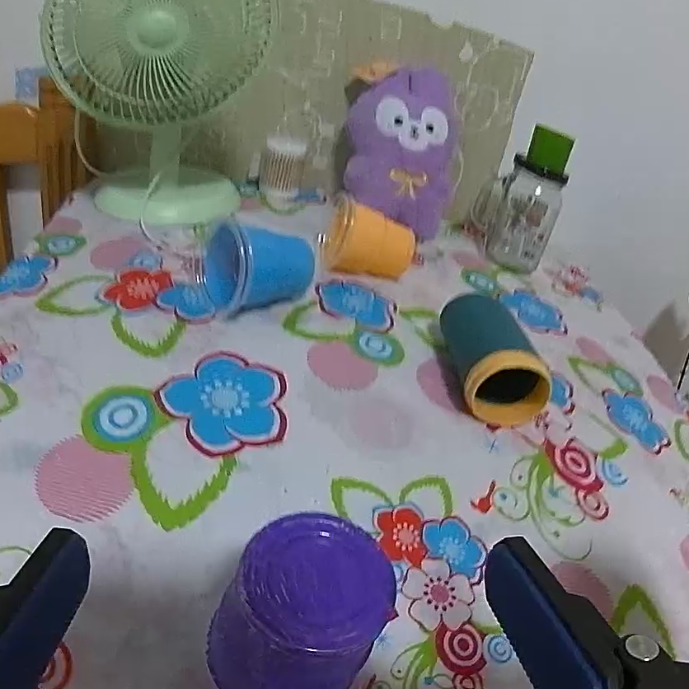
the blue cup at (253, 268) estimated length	9.1 cm
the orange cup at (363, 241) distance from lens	45.4 cm
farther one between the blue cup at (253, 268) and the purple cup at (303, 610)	the blue cup
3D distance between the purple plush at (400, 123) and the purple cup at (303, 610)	56.0 cm
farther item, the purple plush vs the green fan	the purple plush
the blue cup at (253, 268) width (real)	6.3 cm
